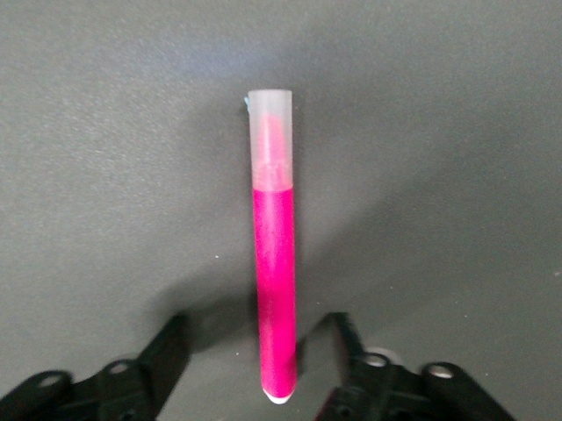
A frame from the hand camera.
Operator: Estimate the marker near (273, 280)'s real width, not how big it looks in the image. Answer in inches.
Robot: 0.6 in
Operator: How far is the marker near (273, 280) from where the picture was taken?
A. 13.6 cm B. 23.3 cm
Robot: A
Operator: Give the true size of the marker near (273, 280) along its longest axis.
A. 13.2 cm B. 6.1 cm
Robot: A
